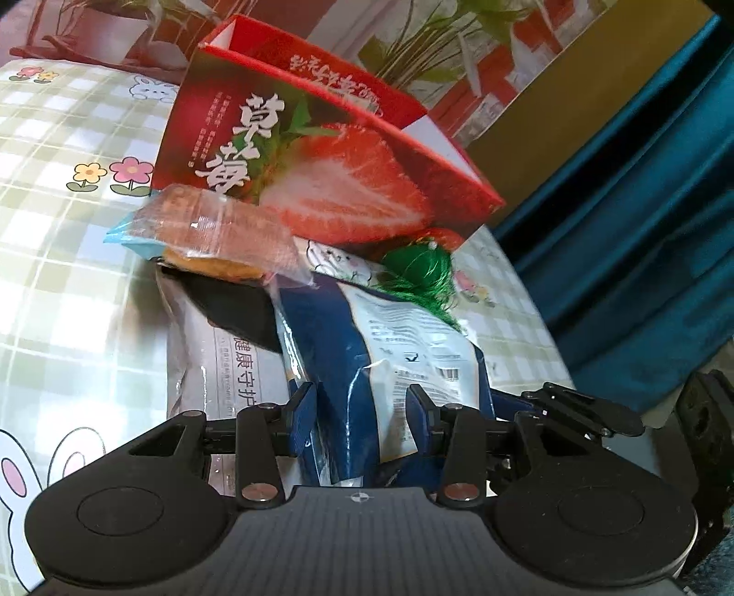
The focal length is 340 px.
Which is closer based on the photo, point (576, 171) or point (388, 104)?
point (388, 104)

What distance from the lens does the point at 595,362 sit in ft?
1.65

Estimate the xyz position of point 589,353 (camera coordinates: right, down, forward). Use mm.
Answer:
(422, 81, 524)

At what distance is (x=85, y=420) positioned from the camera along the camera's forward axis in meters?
0.12

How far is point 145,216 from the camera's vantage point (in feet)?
0.51

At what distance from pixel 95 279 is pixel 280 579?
0.20 meters

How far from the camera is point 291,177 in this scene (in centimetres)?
24.6

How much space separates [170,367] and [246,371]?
4.6 centimetres

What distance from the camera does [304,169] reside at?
0.794ft

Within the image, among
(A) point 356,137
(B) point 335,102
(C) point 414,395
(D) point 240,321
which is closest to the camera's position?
(C) point 414,395

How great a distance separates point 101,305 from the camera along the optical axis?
160mm

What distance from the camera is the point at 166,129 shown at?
186mm

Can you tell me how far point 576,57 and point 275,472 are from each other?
87.4cm

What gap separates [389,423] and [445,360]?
57 millimetres

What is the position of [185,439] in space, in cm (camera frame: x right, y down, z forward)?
(-4.5, 3.3, 7.5)

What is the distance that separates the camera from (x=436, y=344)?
7.61 inches

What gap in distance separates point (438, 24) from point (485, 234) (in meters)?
0.42

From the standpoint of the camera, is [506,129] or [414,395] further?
[506,129]

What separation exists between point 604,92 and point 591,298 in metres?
0.53

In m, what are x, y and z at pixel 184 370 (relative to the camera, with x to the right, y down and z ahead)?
(-0.087, 0.030, 0.152)

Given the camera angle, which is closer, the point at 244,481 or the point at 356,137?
the point at 244,481

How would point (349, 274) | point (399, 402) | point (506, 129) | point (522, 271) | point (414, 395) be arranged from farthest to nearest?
point (522, 271) → point (506, 129) → point (349, 274) → point (399, 402) → point (414, 395)

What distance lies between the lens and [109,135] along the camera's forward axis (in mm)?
228
